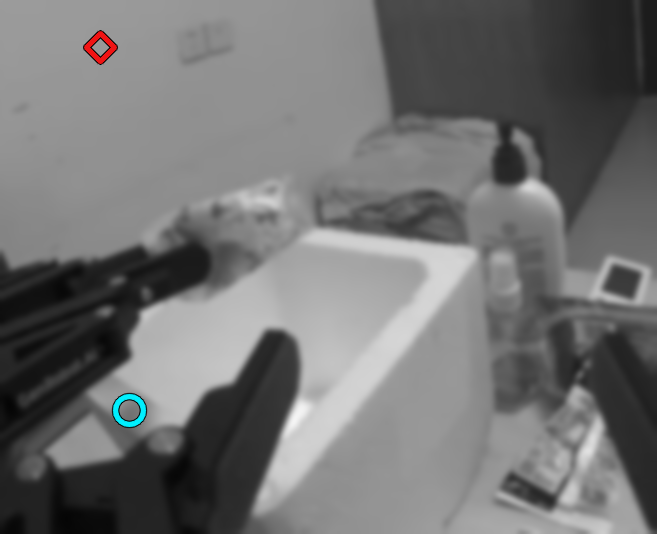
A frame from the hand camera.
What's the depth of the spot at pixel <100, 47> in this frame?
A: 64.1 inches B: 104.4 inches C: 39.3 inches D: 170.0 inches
C
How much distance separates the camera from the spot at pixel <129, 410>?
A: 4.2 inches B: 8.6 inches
B
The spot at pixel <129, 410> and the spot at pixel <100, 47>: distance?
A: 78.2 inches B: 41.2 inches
B
